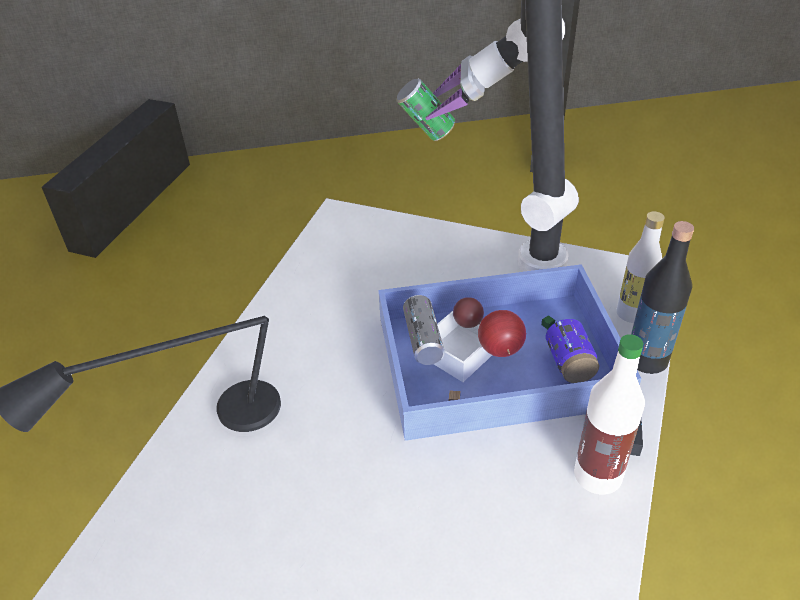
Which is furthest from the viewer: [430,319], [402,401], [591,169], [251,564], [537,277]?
[591,169]

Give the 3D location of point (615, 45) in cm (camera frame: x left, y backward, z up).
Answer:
(-107.0, -376.3, 126.4)

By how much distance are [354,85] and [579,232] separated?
1.309 m

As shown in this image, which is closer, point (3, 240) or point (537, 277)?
point (537, 277)

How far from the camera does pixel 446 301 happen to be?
4.829ft

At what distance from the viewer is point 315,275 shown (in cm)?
159.0

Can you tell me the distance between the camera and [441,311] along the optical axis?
1.488 metres

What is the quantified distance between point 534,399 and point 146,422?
166.1cm

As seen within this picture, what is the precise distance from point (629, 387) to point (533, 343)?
15.30 inches

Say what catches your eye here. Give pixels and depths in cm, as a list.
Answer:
- can (423,330): 131.1 cm

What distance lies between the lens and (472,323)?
4.490ft

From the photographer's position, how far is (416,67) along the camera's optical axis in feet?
11.941

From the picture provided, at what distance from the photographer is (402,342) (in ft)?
4.706

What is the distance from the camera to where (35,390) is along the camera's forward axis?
1058mm

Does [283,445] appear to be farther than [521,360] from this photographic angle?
No

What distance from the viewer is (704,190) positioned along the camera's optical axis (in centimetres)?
338.3

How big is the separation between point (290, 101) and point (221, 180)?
507 millimetres

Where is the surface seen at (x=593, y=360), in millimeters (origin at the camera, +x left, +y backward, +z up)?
(-334, -1306, -104)
